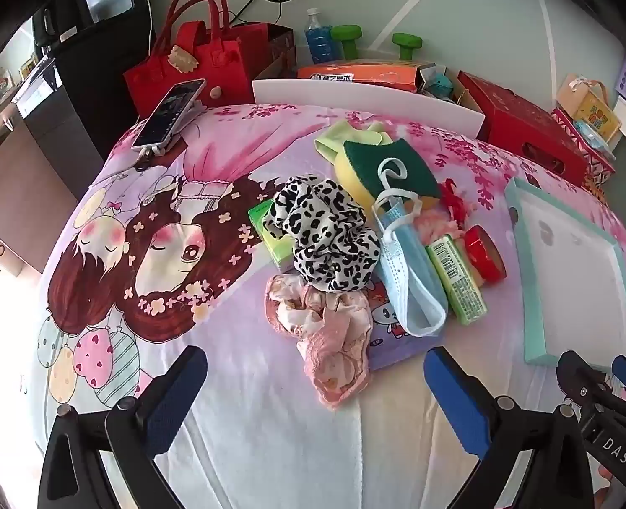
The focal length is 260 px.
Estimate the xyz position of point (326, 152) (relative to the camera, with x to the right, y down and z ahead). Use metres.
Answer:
(0.015, -0.119, 0.284)

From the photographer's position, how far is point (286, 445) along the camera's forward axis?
140 mm

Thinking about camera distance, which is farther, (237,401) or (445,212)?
(445,212)

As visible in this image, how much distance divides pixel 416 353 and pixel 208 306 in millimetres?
164

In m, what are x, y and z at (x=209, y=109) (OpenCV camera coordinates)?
(-0.184, -0.263, 0.384)

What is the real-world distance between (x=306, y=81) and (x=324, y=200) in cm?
32.2

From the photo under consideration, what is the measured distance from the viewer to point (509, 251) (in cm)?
22.1

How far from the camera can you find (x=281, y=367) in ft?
0.554

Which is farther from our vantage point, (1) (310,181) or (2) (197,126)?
(2) (197,126)

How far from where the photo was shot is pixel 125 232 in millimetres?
230

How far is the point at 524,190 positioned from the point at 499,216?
0.244ft

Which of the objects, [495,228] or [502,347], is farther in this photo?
[495,228]

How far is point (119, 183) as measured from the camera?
0.264 metres

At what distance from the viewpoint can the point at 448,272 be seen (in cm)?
15.8

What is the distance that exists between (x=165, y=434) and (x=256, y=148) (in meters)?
0.309

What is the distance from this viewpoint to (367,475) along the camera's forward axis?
0.413ft

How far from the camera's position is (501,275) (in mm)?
182

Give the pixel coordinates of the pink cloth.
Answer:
(327,343)
